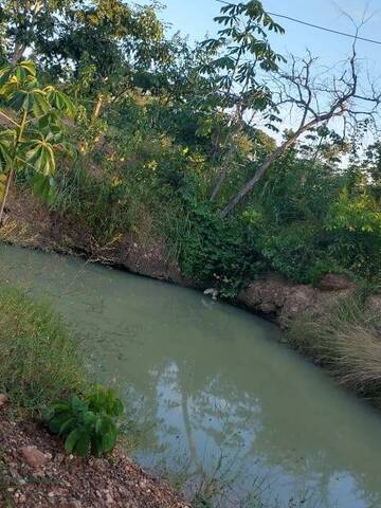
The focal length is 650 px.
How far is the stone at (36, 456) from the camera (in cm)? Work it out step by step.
Opposite edges: (21, 447), (45, 465)
Real size ≈ 14.4 cm
Apparent size = √((45 - 21)² + (465 - 447)²) = 30 px
Depth = focal length · real size / apparent size = 650 · 14.4 / 30 = 312.0 cm
